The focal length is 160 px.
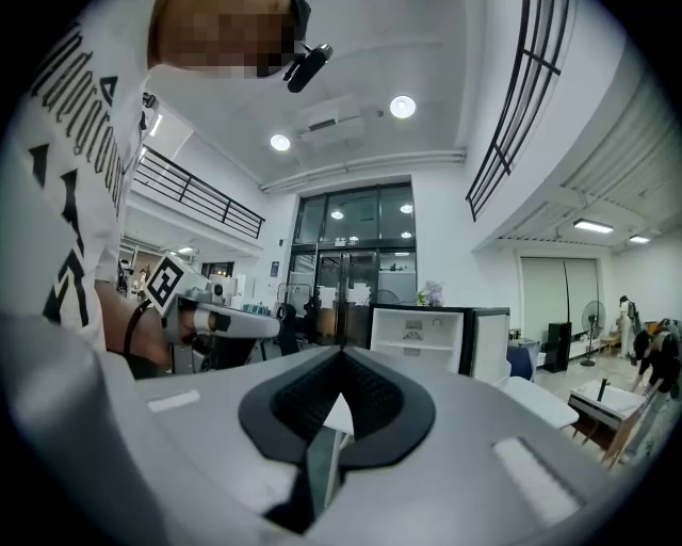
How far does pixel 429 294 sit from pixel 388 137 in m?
4.463

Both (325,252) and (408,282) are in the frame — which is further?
(325,252)

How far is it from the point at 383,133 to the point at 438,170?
5.646ft

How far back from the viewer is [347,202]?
4.506m

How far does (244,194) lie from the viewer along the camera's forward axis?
4.179 meters

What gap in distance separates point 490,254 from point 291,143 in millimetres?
5569

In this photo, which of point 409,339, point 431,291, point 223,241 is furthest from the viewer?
point 223,241

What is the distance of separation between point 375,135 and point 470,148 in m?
2.345

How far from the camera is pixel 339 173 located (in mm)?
4283

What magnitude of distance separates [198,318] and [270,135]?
5025 mm

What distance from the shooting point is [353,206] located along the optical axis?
441.4 centimetres

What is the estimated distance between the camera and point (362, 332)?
3505mm

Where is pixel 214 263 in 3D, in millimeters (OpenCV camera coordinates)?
(-5127, -137, 5387)

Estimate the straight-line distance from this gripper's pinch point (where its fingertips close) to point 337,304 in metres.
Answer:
3.848

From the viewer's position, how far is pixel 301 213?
4.873 meters

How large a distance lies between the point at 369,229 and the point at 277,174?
11.930ft

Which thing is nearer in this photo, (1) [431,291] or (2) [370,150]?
(1) [431,291]

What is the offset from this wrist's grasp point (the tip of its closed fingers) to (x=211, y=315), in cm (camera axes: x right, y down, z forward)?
(-14.3, 0.1, 4.1)

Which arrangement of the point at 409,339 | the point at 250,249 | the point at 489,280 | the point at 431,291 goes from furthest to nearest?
the point at 250,249, the point at 489,280, the point at 409,339, the point at 431,291

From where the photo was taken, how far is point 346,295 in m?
3.862

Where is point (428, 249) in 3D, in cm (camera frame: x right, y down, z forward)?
(187.2, -40.2, 324.7)

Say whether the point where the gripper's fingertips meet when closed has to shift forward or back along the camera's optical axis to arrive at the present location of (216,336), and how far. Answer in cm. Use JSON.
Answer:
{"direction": "forward", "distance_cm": 5.3}

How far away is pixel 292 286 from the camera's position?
4.319 m

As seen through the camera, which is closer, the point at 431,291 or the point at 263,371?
the point at 263,371

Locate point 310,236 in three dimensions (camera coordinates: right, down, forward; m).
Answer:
(-0.956, -0.915, 4.587)

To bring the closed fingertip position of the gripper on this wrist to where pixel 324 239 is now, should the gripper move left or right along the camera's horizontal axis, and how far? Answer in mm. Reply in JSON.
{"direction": "left", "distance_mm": 521}

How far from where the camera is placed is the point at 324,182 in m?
4.491
